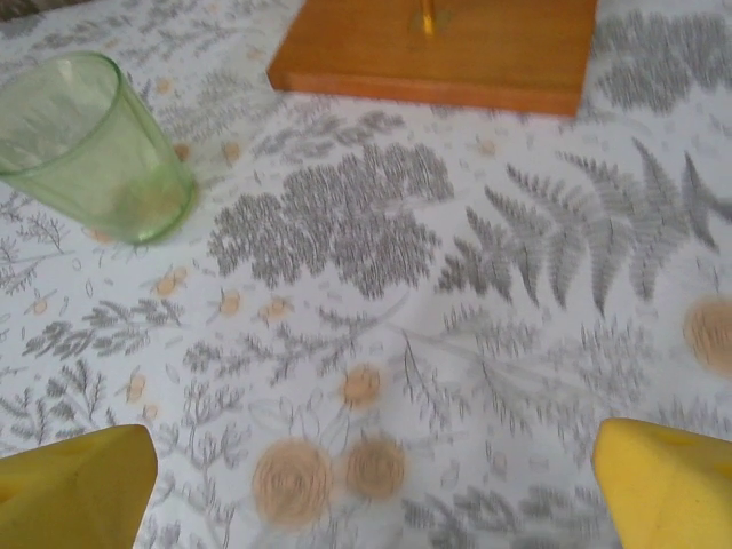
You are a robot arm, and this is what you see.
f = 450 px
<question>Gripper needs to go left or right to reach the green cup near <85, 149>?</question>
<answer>left</answer>
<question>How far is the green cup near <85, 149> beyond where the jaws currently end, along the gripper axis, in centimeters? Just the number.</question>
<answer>14.7</answer>
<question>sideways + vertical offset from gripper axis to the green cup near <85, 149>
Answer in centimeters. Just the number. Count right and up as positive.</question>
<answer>[-13.5, 3.7]</answer>
